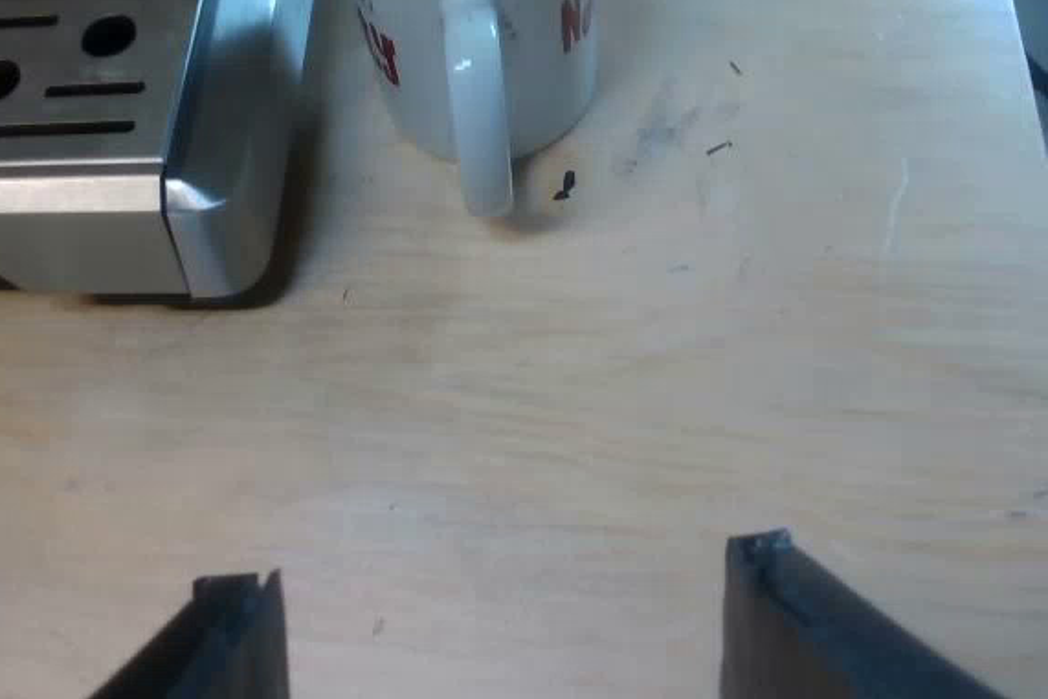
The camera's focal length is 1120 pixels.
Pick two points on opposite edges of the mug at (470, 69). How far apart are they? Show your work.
True size: about 7.7 cm
Endpoints: (377, 69), (593, 69)
Size in the image = 593 - 377 = 216 px
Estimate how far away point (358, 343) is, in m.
0.383
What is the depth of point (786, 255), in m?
0.382
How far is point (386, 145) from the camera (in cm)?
42.1
